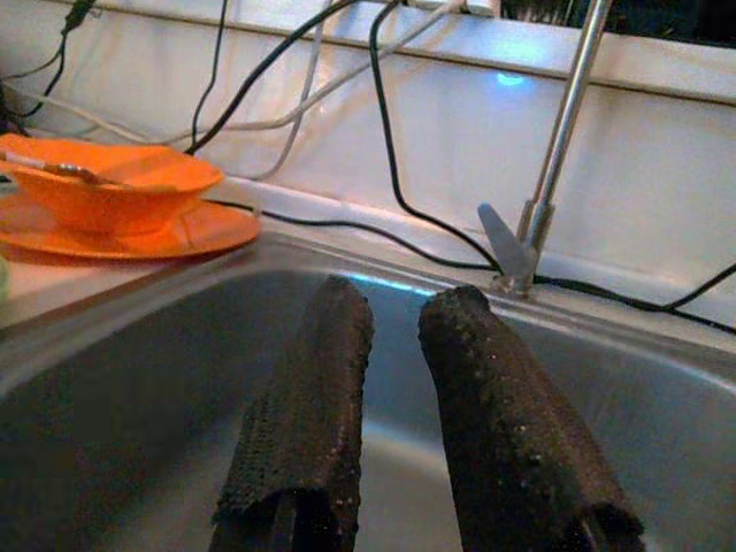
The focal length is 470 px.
Depth of the faucet at (553, 173) from the viewer? A rough figure will do. Answer: 39 centimetres
dist the surface at (22, 89) to the faucet at (553, 173)? A rough figure will do. Answer: 67 centimetres
i need the depth for the surface at (22, 89)
A rough figure will do. Answer: 60 centimetres
Tell me how far into the scene the surface at (621, 300) sits, measured from the camera. A rough figure will do. Answer: 44 centimetres
The surface at (529, 125) or the surface at (598, 369), farther from camera? Answer: the surface at (529, 125)
Report the depth value at the surface at (674, 428). A rough figure will do. Answer: 35 centimetres
What's the camera's distance to the surface at (248, 82)? A rough figure will do. Answer: 42 centimetres
